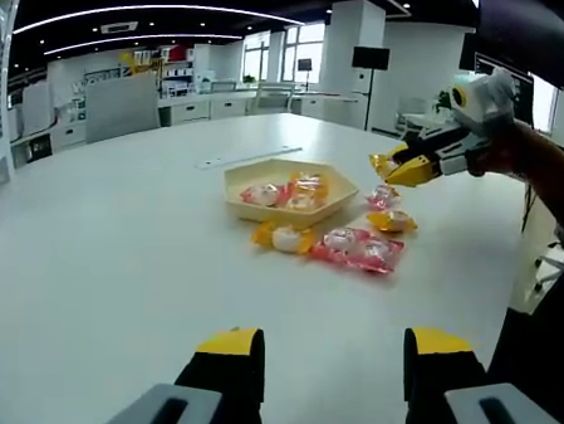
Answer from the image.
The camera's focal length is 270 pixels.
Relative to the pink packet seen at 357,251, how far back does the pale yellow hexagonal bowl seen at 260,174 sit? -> Approximately 19.9 centimeters
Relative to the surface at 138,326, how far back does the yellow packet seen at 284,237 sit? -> Approximately 10.0 centimeters
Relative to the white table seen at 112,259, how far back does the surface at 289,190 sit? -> Approximately 11.5 centimeters
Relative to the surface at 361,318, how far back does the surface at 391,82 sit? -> Approximately 423.6 centimeters
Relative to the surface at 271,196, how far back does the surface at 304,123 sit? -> Approximately 71.3 centimeters
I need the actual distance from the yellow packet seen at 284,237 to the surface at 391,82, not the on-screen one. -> Approximately 531.4 centimeters
